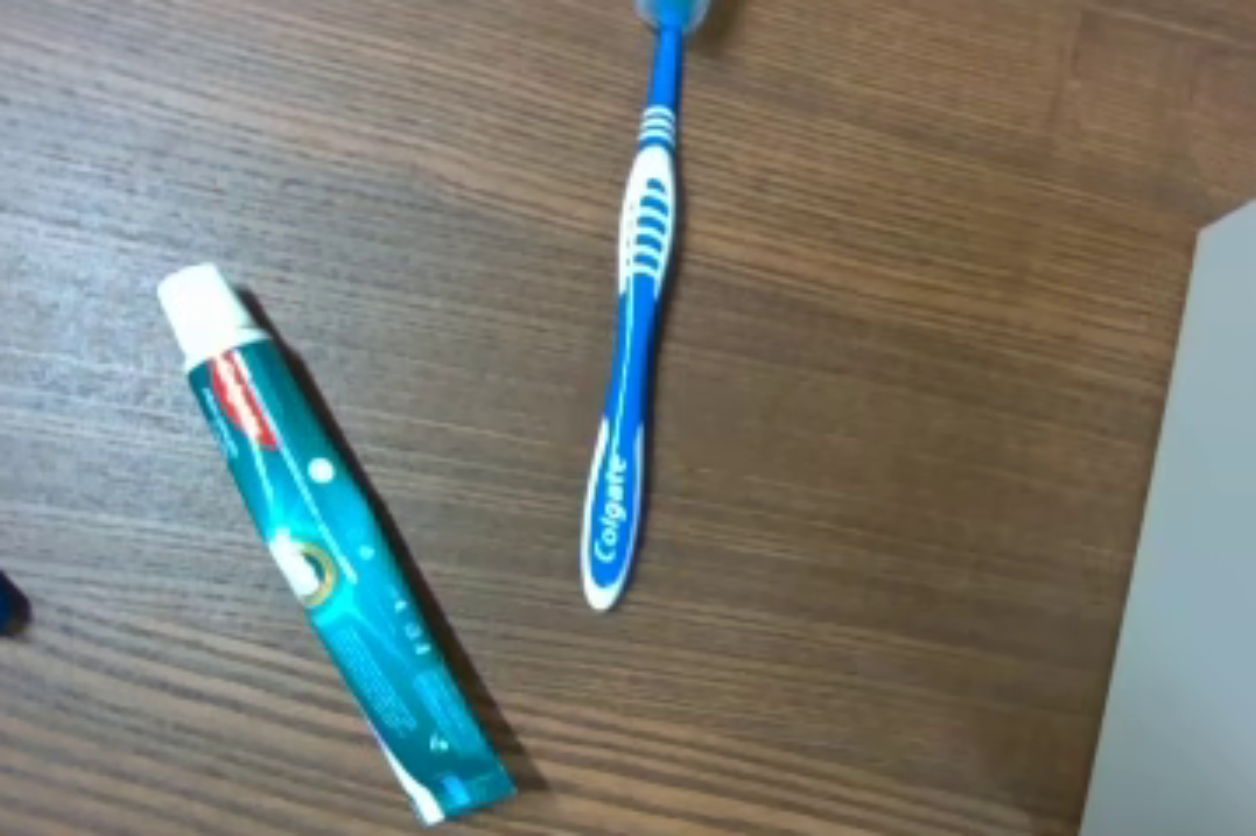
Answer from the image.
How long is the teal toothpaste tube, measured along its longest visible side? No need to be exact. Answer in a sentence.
I'd say 14 cm.

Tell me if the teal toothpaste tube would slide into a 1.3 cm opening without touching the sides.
no

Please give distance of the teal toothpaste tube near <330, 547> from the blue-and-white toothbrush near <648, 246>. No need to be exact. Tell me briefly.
11 cm or so.

